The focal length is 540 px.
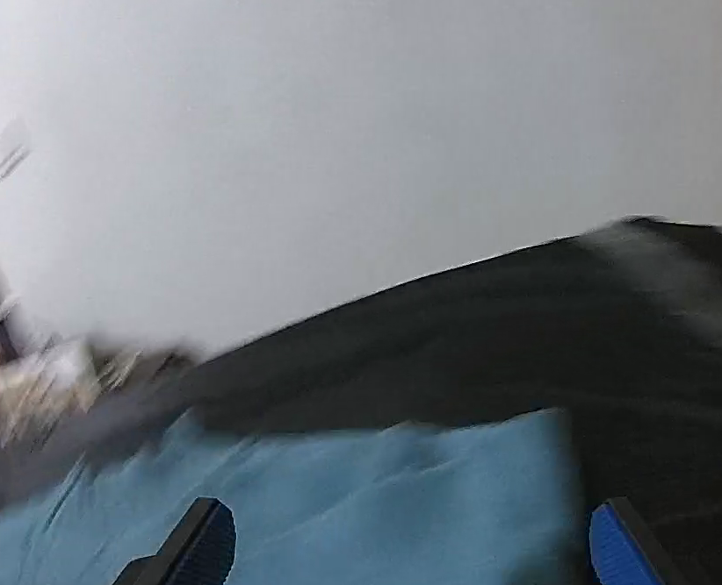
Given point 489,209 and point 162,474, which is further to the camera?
point 489,209

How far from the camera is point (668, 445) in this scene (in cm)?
20.8

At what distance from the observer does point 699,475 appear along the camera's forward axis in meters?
0.185

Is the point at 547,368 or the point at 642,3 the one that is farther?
the point at 642,3

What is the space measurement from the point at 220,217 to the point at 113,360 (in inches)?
15.42

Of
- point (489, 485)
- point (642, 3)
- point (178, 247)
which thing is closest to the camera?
point (489, 485)

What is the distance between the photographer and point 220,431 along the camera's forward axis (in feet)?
1.082

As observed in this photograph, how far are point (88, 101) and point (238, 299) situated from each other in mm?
493

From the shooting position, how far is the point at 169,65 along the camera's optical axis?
2.736ft

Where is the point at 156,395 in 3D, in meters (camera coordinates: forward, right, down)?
(0.409, -0.166, 0.079)

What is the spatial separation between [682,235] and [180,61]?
0.801m

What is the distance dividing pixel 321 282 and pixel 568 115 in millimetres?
502

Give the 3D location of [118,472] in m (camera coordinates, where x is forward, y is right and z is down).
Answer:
(0.297, -0.153, 0.106)

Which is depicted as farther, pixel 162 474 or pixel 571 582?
pixel 162 474

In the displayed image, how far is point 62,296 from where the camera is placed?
3.551 ft

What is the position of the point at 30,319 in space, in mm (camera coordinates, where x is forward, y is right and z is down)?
(1132, -803, 41)

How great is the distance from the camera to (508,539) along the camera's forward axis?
0.567 ft

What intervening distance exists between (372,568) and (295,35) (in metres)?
0.790

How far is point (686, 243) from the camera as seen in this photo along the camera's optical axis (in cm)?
36.7

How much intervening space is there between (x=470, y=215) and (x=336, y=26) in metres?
0.370

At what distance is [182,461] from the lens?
11.67 inches

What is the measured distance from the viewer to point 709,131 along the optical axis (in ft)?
2.294

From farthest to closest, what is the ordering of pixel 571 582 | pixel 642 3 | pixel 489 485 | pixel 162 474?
pixel 642 3 → pixel 162 474 → pixel 489 485 → pixel 571 582
